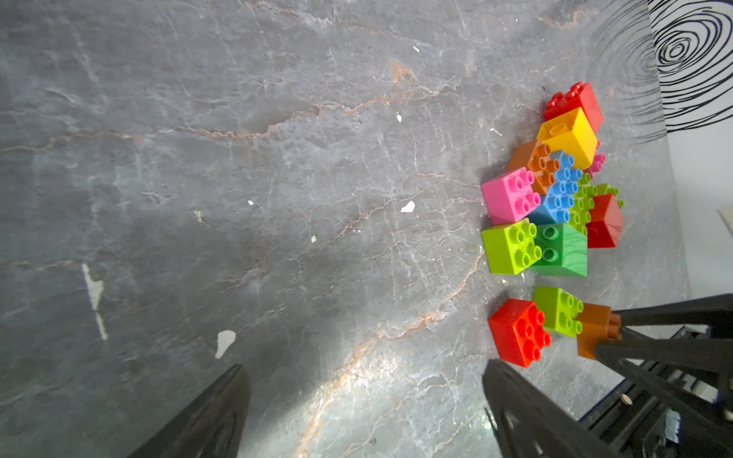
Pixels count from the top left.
Input: If a hook dragged the pink brick @ [510, 197] horizontally until it lined up with the picture's centre, would it move right or left?
Output: Left
Input: Which side of the image centre is crowded by the yellow brick @ [566, 132], left or right?
Output: Right
Input: If you cut the photo in half but wanted to keep the pink brick @ [510, 197], which half would you keep, left or right?
Output: Right
